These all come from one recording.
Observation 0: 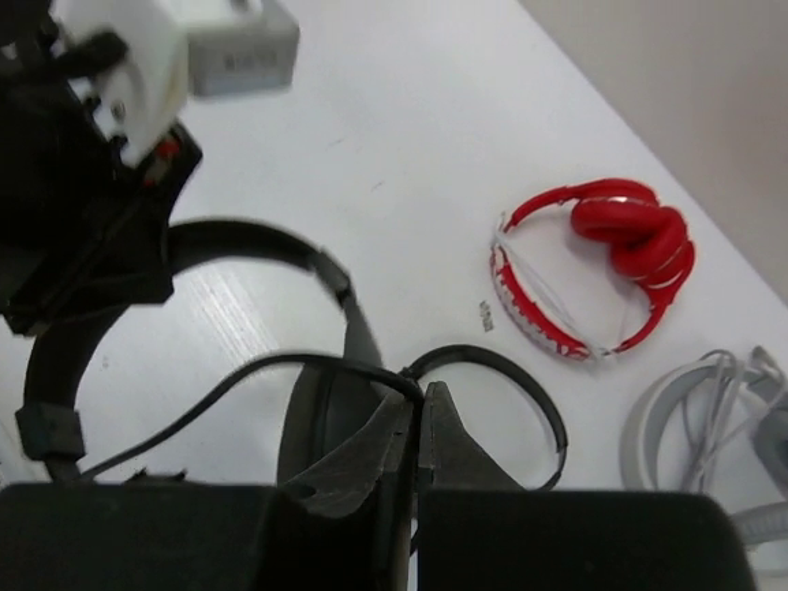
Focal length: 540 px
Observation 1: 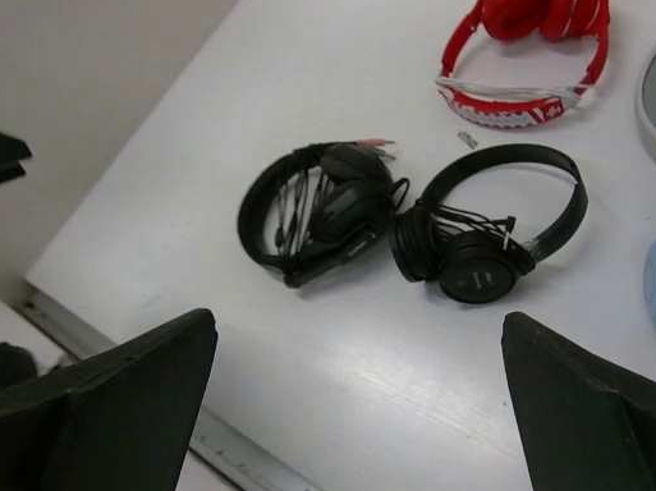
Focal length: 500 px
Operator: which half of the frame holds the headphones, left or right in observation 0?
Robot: right
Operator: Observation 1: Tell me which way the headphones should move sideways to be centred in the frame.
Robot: left
